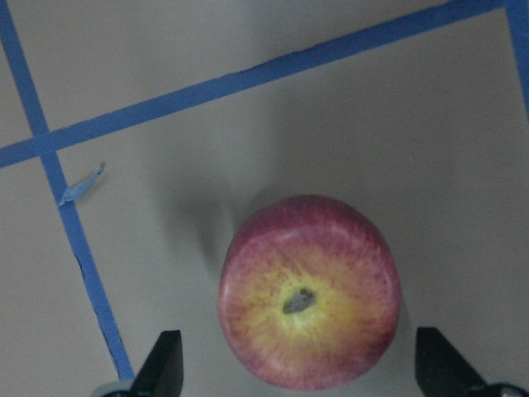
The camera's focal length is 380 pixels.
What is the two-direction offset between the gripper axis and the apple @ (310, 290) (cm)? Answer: Slide 1 cm to the right and 2 cm up.
